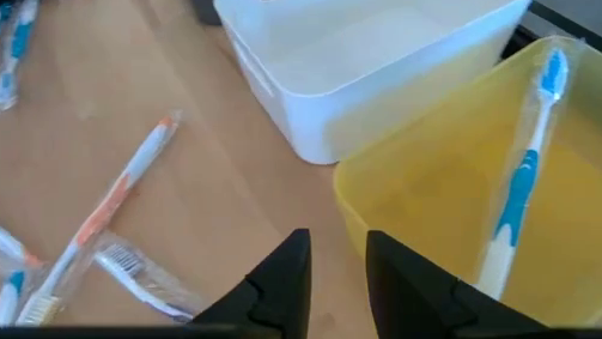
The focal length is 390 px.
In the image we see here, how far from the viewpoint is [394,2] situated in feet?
1.208

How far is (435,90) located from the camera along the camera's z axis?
0.274 metres

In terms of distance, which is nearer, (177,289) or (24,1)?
(177,289)

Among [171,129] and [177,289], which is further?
[171,129]

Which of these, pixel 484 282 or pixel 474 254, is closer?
pixel 484 282

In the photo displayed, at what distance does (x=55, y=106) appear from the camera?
353 millimetres

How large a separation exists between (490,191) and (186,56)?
0.290 meters

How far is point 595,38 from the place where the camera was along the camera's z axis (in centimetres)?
148.3

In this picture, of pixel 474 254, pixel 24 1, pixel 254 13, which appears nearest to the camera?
pixel 474 254

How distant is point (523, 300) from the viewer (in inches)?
8.66

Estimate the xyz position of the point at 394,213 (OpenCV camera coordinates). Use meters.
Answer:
(0.062, 0.030, 0.258)

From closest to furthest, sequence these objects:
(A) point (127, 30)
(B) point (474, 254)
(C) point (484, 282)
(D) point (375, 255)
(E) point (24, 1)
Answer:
(D) point (375, 255) < (C) point (484, 282) < (B) point (474, 254) < (A) point (127, 30) < (E) point (24, 1)

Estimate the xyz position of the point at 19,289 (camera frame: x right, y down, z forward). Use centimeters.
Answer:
(-17.9, 7.6, 24.6)

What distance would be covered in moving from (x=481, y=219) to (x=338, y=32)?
8.29 inches

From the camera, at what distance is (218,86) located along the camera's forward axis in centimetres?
34.7

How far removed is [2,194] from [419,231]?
0.313 metres

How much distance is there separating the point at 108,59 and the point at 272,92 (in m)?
0.219

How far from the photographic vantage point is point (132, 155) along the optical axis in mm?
312

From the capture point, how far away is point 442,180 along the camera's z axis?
0.268 m

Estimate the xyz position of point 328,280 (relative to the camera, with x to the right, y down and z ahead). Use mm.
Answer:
(17, 69, 239)

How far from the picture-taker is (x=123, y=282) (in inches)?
9.72

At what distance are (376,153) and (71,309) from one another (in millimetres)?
213

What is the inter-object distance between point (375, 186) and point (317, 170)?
0.172 feet
